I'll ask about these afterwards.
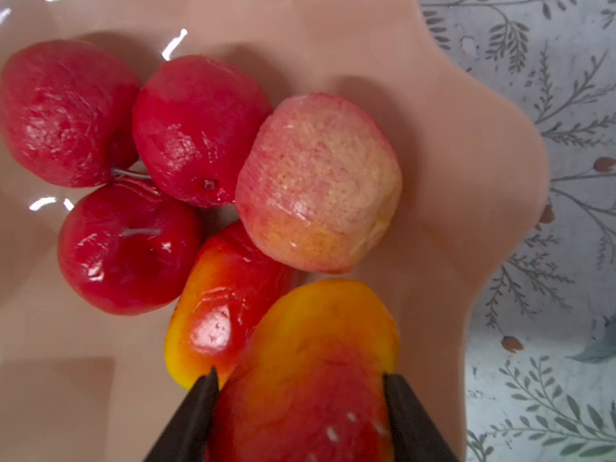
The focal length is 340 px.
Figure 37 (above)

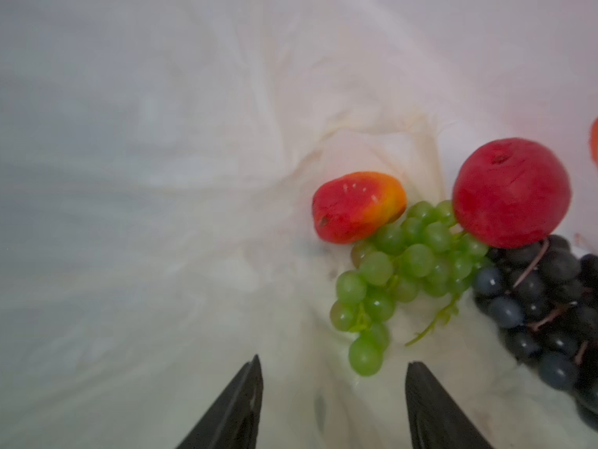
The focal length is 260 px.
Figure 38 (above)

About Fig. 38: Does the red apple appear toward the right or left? right
